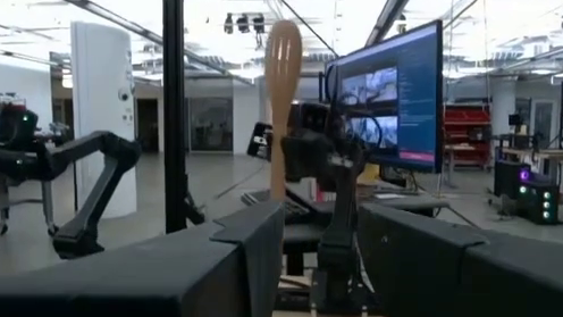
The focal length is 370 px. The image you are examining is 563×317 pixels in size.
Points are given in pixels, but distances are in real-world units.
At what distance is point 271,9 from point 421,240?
5334mm

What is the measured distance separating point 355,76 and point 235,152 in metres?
4.076

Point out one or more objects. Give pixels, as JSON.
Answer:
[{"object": "spatula", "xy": [282, 73]}]

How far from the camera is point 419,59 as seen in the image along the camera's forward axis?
1041mm

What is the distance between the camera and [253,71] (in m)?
5.346

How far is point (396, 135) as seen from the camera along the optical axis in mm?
1171

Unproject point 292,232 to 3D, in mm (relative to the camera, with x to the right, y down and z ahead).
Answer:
(35, 230, 1151)

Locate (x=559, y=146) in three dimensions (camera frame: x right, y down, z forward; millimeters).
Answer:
(3735, -168, 4791)

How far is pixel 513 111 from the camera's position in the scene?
5.175m

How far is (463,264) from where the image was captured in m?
0.063

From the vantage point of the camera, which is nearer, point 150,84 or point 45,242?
point 45,242

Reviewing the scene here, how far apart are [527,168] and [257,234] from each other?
5.642 meters

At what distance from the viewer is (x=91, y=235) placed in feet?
2.850

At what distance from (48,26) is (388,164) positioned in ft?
16.735

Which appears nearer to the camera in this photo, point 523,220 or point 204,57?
point 523,220

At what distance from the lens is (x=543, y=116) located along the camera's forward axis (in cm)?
497.6

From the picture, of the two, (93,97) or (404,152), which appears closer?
(404,152)

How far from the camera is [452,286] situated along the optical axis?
6.6 cm
